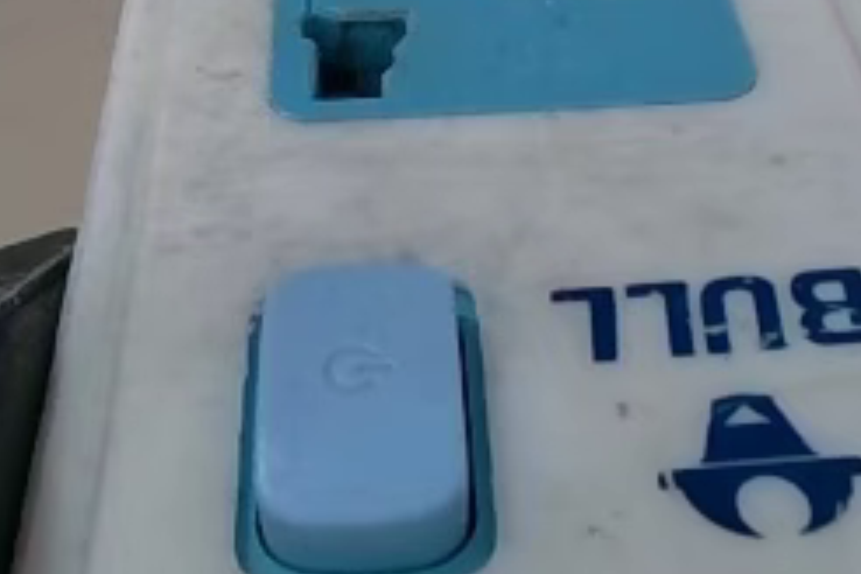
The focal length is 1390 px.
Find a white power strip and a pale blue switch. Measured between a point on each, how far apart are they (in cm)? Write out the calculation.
White power strip: pixel (782, 551), depth ≈ 6.8 cm
Pale blue switch: pixel (362, 463), depth ≈ 6.9 cm
Difference in the image plane ≈ 2.1 cm
Depth difference = 6.9 − 6.8 = 0.1 cm
Straight-line distance = √(difference in the image plane² + depth difference²) = √(2.1² + 0.1²) = 2.1 cm
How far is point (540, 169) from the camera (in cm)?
8.8
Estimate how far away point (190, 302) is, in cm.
8.1
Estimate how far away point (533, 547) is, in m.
0.07
